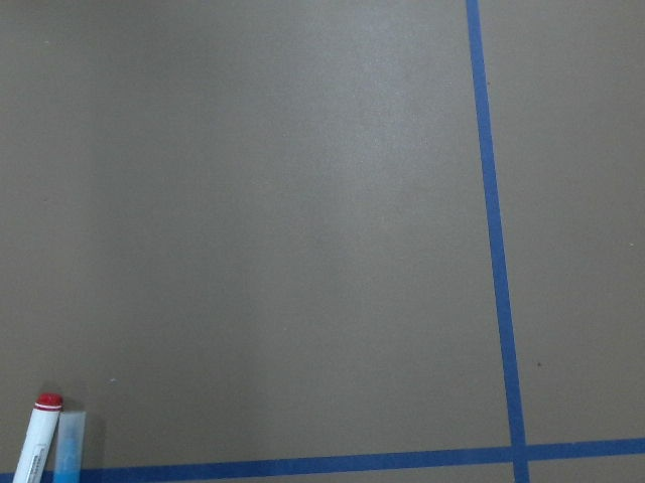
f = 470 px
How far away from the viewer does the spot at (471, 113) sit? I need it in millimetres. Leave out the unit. 358
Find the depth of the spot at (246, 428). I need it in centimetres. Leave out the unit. 30.7
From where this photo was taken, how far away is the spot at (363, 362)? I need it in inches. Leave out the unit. 12.5
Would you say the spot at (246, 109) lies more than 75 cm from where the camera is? No
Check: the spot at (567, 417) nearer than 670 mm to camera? Yes
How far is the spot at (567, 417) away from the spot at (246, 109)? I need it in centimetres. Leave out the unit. 31.6
